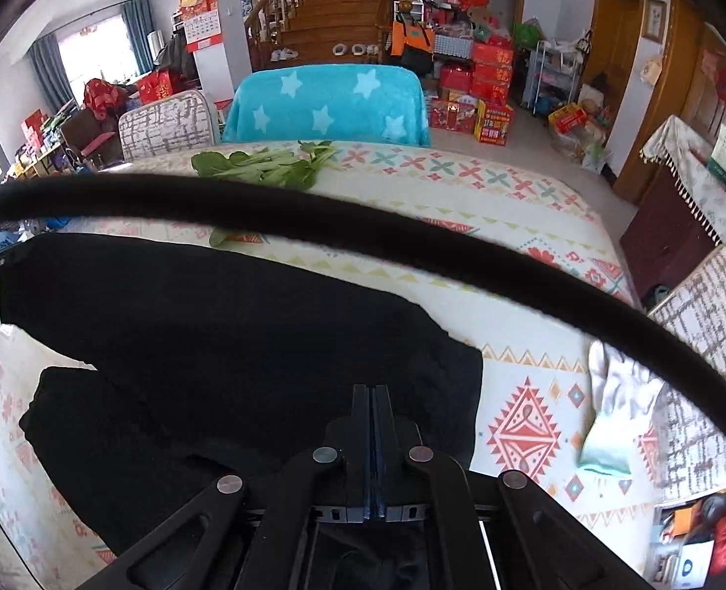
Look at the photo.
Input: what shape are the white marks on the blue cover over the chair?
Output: stars
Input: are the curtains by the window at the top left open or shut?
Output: open
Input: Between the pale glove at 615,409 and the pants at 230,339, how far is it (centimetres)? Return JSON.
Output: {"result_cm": 36.3}
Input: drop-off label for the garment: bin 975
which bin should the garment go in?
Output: bin 975
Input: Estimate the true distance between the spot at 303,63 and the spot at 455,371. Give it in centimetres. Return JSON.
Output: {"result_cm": 337.1}
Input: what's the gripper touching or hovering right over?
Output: a black piece of clothing
